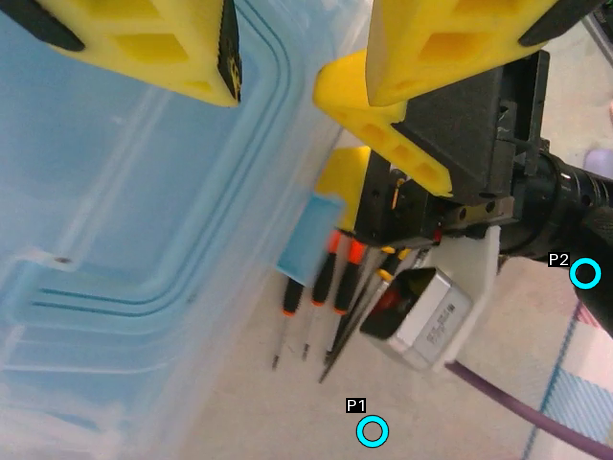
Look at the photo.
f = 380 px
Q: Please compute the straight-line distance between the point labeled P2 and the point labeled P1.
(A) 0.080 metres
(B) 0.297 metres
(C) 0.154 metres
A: (B) 0.297 metres
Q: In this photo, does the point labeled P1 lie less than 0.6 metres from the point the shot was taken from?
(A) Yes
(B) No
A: (A) Yes
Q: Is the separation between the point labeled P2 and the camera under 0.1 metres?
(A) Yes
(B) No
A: (B) No
